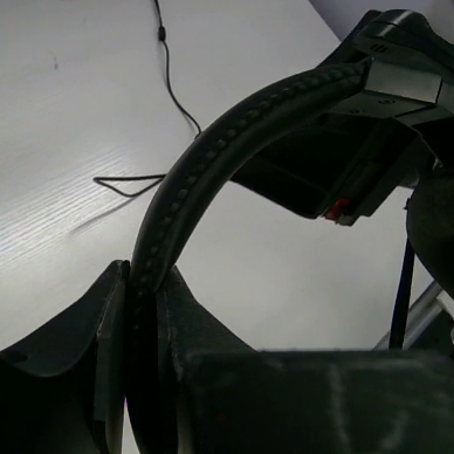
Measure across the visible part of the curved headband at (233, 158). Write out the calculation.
Actual span ≈ 7.5 cm
Opposite edges: (132, 257), (329, 65)
Apparent span = sqrt((329 - 132)^2 + (257 - 65)^2) = 275 px
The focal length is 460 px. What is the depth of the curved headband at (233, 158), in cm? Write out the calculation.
Depth = focal length * actual span / apparent span = 460 * 7.5 / 275 = 12.5 cm
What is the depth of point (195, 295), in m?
0.512
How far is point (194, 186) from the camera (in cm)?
11.8
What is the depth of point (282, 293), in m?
0.551
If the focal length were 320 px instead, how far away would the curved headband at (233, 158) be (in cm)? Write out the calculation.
Depth = focal length * actual span / apparent span = 320 * 7.5 / 275 = 8.7 cm
